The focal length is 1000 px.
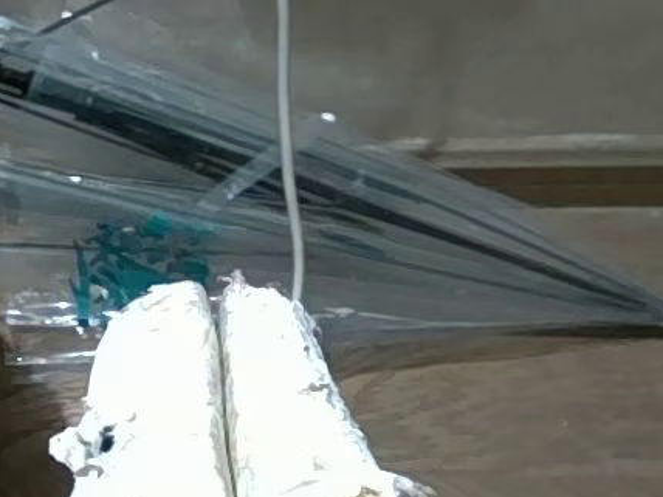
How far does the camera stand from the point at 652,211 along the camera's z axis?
879 millimetres

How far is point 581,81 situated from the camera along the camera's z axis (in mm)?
762

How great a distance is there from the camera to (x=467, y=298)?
780mm

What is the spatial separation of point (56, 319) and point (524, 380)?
36.4 centimetres

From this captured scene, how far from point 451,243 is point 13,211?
32.8cm

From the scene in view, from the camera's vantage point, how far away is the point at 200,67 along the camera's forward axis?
703 millimetres

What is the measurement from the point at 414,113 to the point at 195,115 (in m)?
0.181

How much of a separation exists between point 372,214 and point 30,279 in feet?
0.914

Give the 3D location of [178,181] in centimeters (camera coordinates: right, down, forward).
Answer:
(-11.3, -4.7, 72.4)

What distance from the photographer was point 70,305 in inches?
30.54

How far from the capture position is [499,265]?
77.0cm

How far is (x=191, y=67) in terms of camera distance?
2.288 feet

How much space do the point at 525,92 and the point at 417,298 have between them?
16.4cm

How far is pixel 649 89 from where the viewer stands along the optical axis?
2.542 ft

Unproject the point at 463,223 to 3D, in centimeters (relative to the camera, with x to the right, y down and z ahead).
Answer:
(8.8, -1.4, 74.7)

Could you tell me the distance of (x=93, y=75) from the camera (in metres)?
0.655

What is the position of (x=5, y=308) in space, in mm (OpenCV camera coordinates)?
(-263, 48, 773)
